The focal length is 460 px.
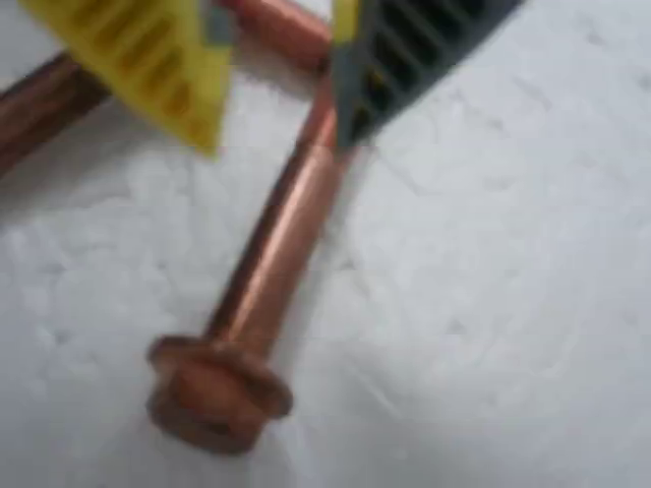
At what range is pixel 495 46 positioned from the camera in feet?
0.410

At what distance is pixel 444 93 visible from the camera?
0.130 m

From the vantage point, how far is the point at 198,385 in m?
0.127

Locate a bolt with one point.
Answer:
(264, 265)
